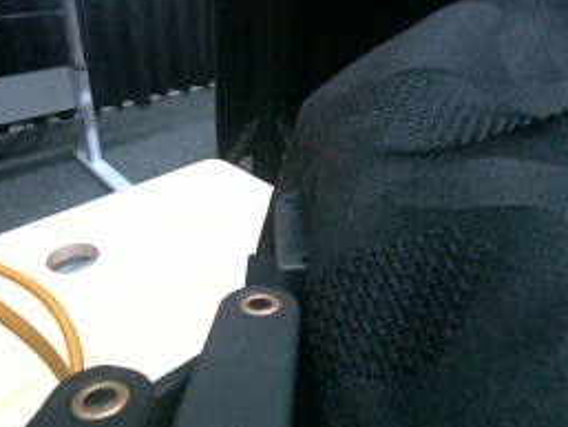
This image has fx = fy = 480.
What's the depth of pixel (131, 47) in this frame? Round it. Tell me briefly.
Along the camera's viewing axis, pixel (131, 47) is 2.3 m out.
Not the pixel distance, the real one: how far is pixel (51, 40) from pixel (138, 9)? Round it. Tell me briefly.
In the real scene, pixel (51, 40) and pixel (138, 9) are separated by 0.5 m, point to point.
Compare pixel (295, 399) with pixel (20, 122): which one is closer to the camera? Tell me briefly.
Between pixel (295, 399) and pixel (20, 122), the one more in the foreground is pixel (295, 399).
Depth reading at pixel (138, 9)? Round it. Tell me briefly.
In camera coordinates, pixel (138, 9) has a depth of 2.2 m.
